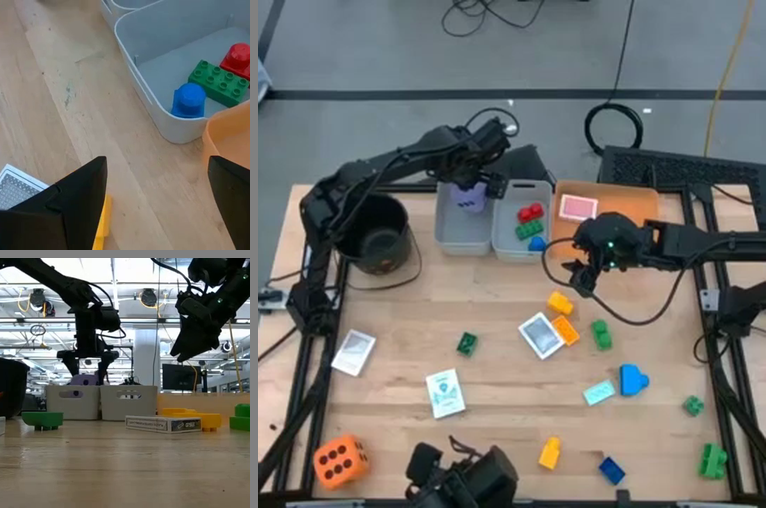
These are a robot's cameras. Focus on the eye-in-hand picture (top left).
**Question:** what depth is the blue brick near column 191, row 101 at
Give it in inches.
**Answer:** The depth is 8.1 inches.

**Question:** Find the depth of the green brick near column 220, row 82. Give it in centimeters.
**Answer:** It's 25.3 centimeters away.

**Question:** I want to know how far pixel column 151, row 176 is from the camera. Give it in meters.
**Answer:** Depth: 0.239 meters.

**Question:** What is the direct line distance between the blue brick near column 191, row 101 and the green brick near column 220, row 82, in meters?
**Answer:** They're about 0.073 meters apart.

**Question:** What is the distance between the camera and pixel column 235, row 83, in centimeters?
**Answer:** Around 25.0 centimeters.

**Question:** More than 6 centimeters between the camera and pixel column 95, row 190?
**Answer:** Yes.

